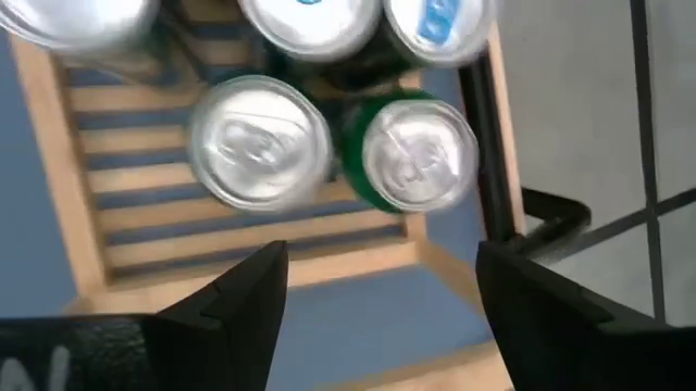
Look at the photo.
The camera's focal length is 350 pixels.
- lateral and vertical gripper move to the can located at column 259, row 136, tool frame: 5 centimetres to the left; 3 centimetres up
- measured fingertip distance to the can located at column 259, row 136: 8 centimetres
